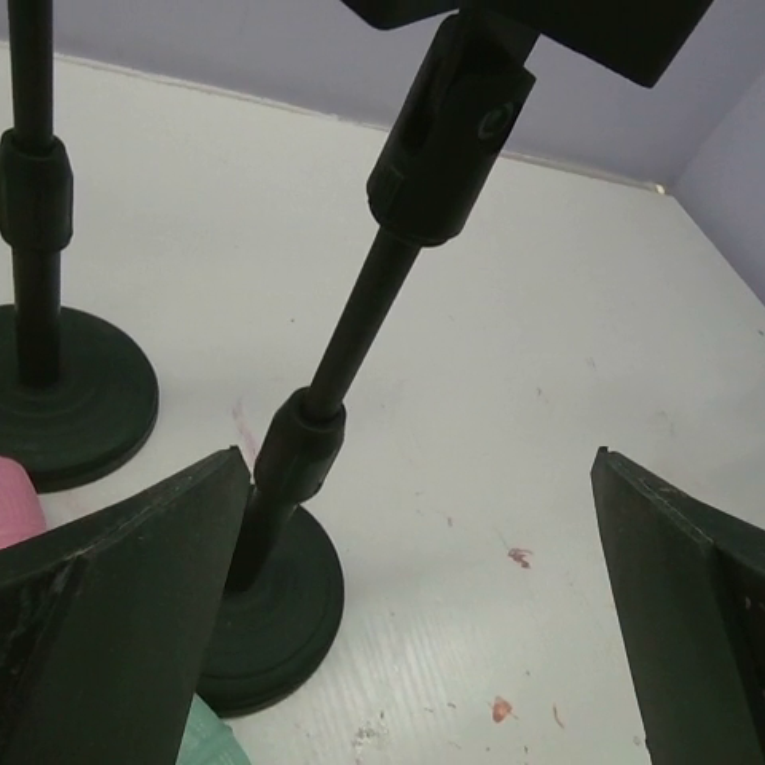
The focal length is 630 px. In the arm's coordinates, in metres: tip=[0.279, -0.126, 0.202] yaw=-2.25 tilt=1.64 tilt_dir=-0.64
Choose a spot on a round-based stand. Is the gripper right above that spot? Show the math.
Round-based stand: pixel (274, 630)
Going straight down, the gripper lands at: (256, 698)
Gap right in the picture ≈ 0.002 m
Gap up in the picture ≈ 0.027 m
Picture right, in the arm's axes = (cos(yaw), sin(yaw)) = (cos(-2.25), sin(-2.25)) = (-0.628, -0.778)
Picture up, in the arm's axes = (-sin(yaw), cos(yaw)) = (0.778, -0.628)
Move = gap right · picture right + gap up · picture up = 0.002 · (-0.628, -0.778) + 0.027 · (0.778, -0.628) = (0.020, -0.019) m
New position = tip + move = (0.279, -0.126) + (0.020, -0.019) = (0.299, -0.145) m
Length of the move = √(0.020² + (-0.019)²) = 0.028 m
Lined up (within 0.02 m)? 0.028 ≥ 0.02, so no
